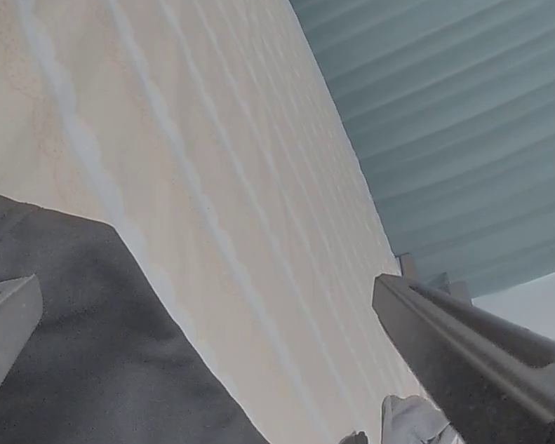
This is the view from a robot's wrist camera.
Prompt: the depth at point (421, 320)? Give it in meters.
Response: It's roughly 0.09 m from the lens.

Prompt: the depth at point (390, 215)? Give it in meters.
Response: It's roughly 1.72 m from the lens.

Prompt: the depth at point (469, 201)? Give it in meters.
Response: It's roughly 1.63 m from the lens.

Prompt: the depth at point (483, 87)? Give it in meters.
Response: It's roughly 1.36 m from the lens.

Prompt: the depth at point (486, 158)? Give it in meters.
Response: It's roughly 1.51 m from the lens.

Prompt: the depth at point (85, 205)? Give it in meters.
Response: It's roughly 0.15 m from the lens.

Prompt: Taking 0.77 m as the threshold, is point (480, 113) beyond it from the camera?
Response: Yes

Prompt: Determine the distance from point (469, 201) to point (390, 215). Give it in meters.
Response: About 0.37 m apart.

